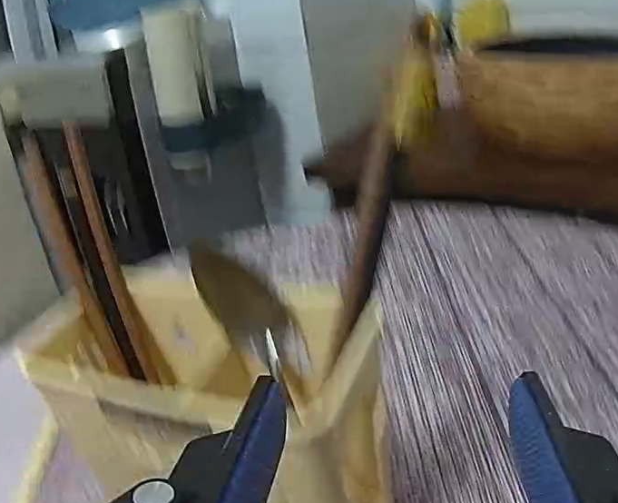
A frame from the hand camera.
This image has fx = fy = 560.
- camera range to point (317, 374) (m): 0.232
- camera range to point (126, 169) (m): 0.821
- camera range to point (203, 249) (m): 0.214
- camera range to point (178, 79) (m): 0.767
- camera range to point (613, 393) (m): 0.322
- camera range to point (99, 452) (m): 0.218
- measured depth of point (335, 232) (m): 0.616
